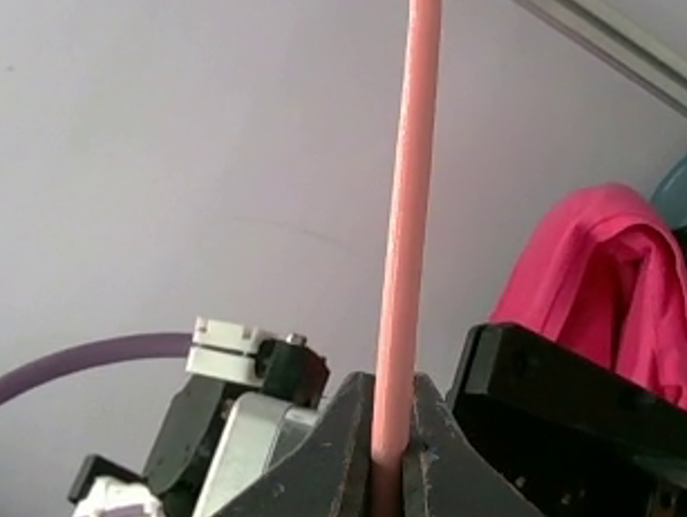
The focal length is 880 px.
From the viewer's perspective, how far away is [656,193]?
808 millimetres

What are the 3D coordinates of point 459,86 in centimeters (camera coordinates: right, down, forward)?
(10.9, -16.0, 81.2)

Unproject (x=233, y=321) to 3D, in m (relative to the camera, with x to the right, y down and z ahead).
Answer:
(-0.104, 0.061, 0.858)

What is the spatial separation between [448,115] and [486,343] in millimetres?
603

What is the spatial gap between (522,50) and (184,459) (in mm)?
630

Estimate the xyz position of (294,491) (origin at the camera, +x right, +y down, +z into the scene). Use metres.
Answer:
(-0.005, 0.024, 0.093)

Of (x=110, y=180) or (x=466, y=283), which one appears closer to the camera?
(x=110, y=180)

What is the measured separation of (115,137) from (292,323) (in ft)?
0.786

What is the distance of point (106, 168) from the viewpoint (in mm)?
797

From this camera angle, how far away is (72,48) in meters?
0.761

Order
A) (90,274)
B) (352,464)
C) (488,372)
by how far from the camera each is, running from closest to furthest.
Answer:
(352,464), (488,372), (90,274)

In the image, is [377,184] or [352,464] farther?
[377,184]

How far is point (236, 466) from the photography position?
21.0cm

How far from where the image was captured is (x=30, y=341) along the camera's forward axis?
83.7 centimetres

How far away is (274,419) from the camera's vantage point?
0.702 feet

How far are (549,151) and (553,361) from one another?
25.10 inches

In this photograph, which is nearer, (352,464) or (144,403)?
(352,464)

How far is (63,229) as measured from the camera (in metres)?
0.809

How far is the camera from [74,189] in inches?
31.44

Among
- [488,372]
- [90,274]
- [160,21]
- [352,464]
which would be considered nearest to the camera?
[352,464]

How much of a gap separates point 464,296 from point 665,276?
0.337 meters

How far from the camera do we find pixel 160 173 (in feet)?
2.638

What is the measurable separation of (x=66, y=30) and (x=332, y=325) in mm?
360
